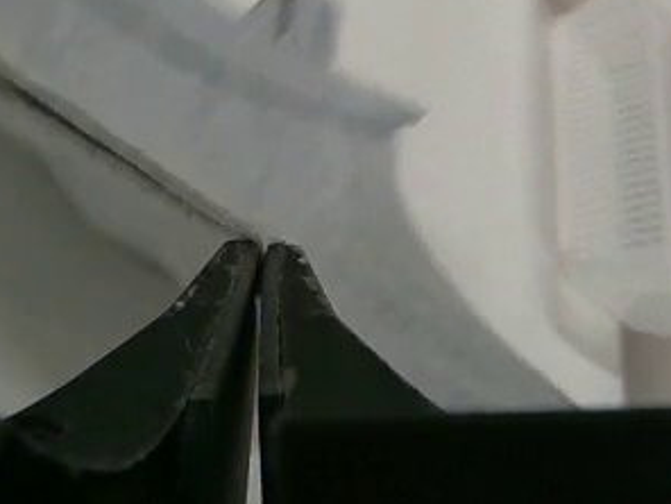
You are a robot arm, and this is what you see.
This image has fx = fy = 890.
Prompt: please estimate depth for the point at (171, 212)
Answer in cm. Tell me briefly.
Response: Approximately 33.2 cm.

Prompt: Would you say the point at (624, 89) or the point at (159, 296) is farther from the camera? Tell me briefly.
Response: The point at (624, 89), it's more distant.

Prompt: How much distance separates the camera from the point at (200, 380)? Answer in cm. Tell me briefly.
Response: It's 8.8 cm away.

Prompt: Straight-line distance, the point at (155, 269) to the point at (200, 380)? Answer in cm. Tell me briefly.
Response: That's roughly 28.3 cm.

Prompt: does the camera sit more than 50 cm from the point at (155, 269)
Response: no

